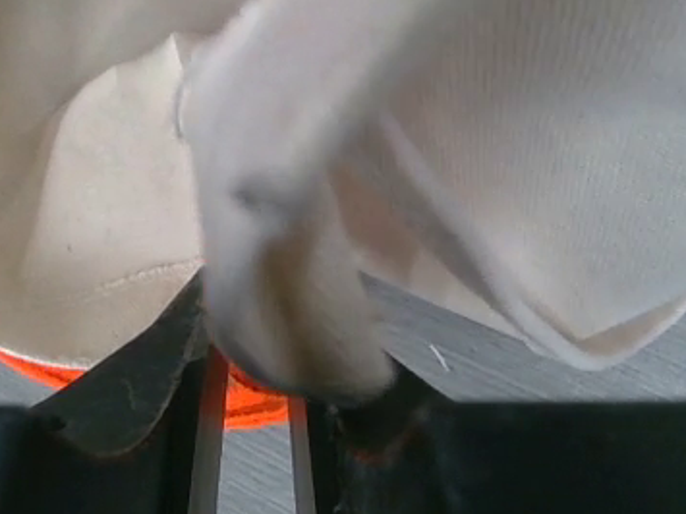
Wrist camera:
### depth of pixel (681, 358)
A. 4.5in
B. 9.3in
B

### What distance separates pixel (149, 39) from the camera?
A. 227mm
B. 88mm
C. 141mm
A

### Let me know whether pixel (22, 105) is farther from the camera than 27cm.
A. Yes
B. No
B

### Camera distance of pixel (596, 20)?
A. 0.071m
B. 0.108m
B

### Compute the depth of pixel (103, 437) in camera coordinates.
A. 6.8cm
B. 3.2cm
A

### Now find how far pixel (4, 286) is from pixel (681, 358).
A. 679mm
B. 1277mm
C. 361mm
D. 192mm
D

